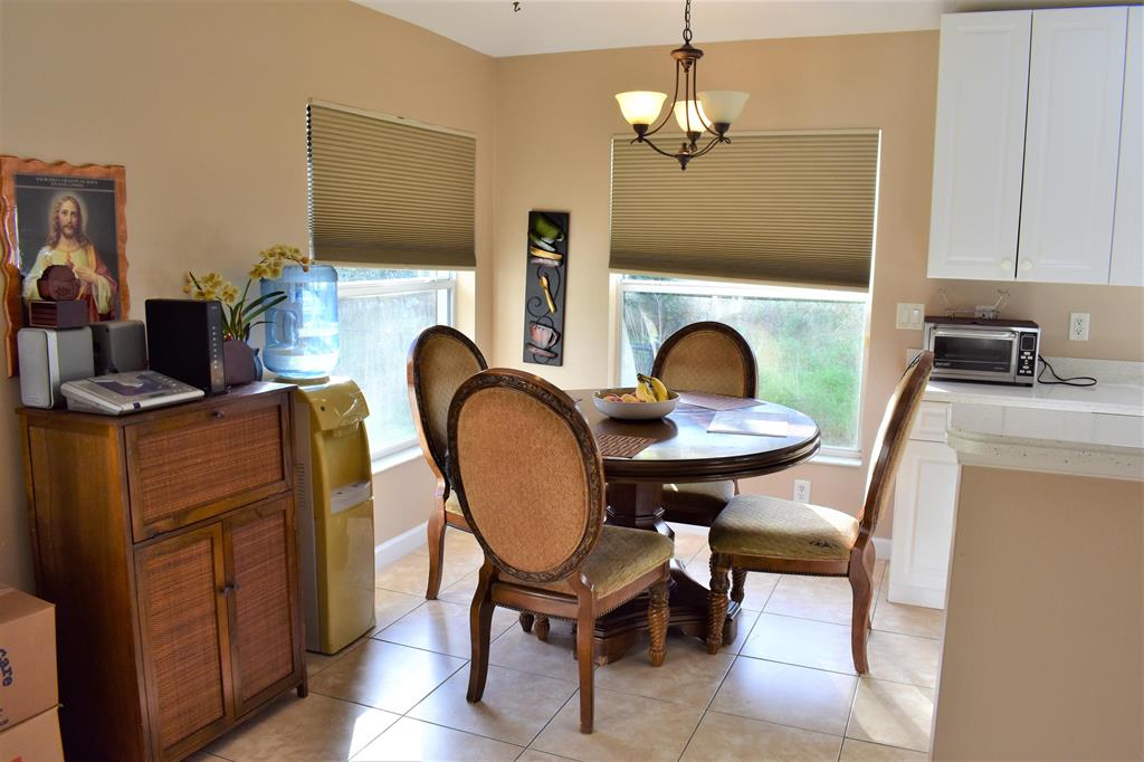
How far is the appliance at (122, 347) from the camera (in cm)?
252.3
